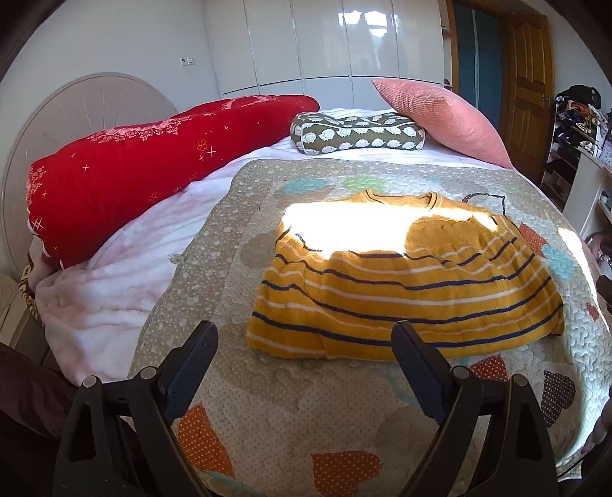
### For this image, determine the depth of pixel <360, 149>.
Approximately 61.8cm

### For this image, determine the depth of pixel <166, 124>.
Approximately 48.2cm

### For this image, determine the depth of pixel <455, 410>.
Approximately 4.8cm

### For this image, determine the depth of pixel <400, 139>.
Approximately 59.5cm

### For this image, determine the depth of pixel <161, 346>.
Approximately 23.0cm

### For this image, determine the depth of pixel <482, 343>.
Approximately 17.8cm

